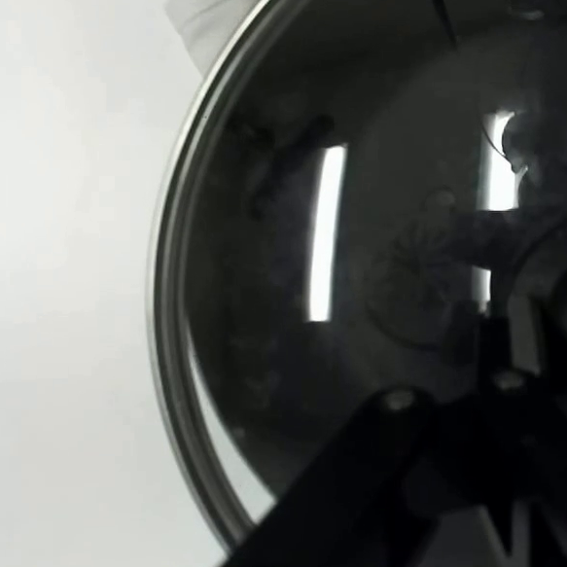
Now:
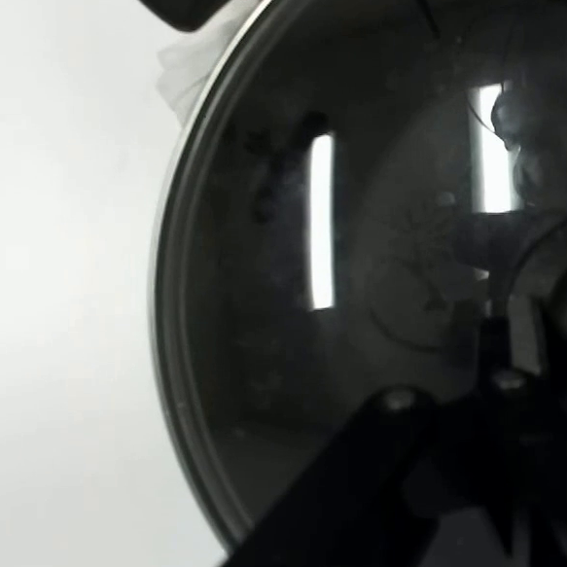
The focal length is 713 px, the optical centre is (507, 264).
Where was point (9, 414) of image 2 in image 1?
[7, 309]
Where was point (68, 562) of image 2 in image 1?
[59, 448]
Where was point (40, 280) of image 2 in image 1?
[42, 186]
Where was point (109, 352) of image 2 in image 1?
[106, 261]
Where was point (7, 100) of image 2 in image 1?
[15, 6]
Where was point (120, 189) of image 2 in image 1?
[124, 105]
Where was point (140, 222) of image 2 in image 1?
[142, 140]
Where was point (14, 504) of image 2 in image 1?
[10, 392]
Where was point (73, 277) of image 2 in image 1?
[74, 186]
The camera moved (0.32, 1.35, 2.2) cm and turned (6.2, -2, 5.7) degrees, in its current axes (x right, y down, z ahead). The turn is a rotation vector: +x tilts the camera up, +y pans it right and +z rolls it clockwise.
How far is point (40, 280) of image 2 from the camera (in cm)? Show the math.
Same point in image 1: (42, 186)
Lens distortion: small
Without the rotation = (42, 186) rotated by (-6.2, 2, -5.7) degrees = (76, 308)
Shift in x = 76 - 40 = 36 px
Pixels from centre = 76 - 507 = -431 px
Depth = (focal length * move right - pixels from centre * move ahead) / shift = (713 * 0.32 - (-431) * 2.2) / 36 = (228.16 - (-948.2)) / 36 = 1176.36 / 36 = 32.7 cm
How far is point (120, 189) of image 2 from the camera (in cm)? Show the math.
Same point in image 1: (124, 105)
Lens distortion: small
Without the rotation = (124, 105) rotated by (-6.2, 2, -5.7) degrees = (151, 222)
Shift in y = 222 - 189 = 33 px
Pixels from centre = 222 - 264 = -42 px
Depth = (focal length * move down - pixels from centre * move ahead) / shift = (713 * 1.35 - (-42) * 2.2) / 33 = (962.55 - (-92.4)) / 33 = 1054.95 / 33 = 32.0 cm
